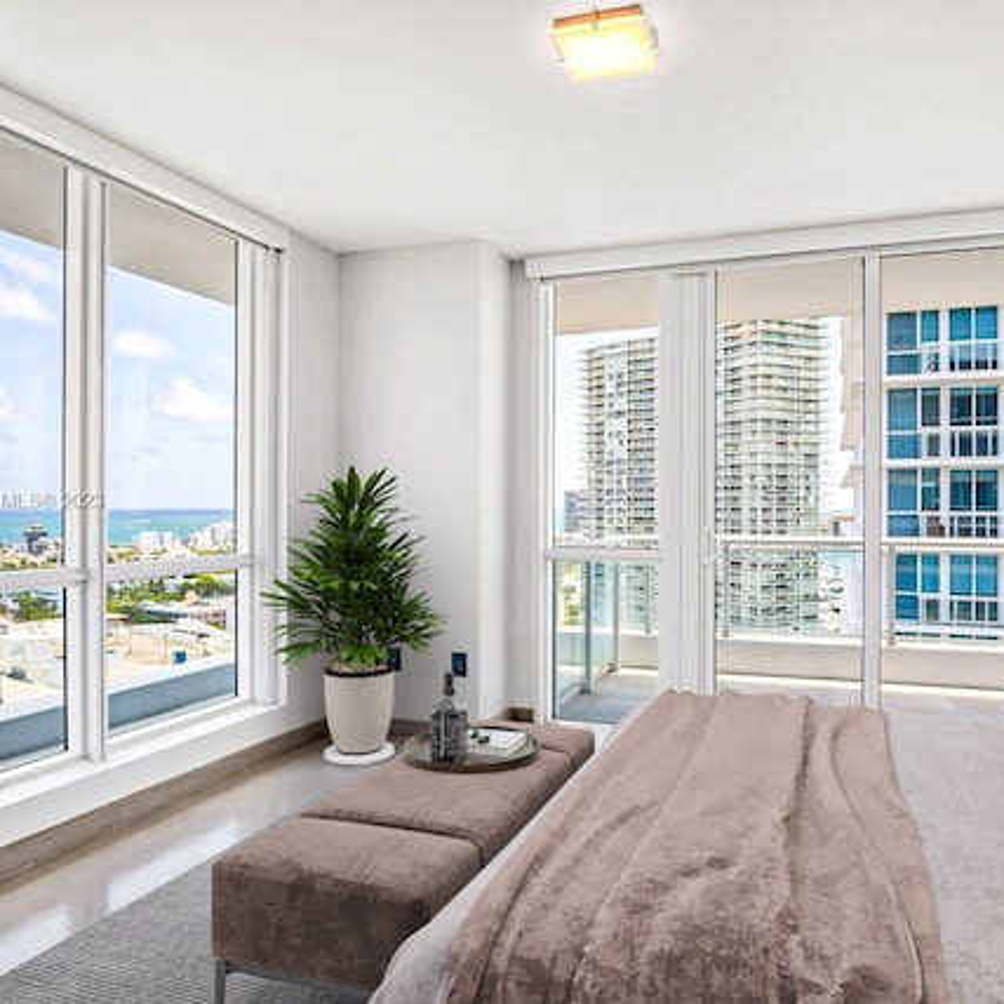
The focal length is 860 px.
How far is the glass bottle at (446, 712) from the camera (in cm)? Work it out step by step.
Opposite edges: (451, 671), (442, 763)
Actual size ≈ 29.4 cm
Size in the image = √((451 − 442)² + (763 − 671)²) = 92 px
Depth = focal length × actual size ÷ size in the image = 860 × 29.4 ÷ 92 = 274.8 cm
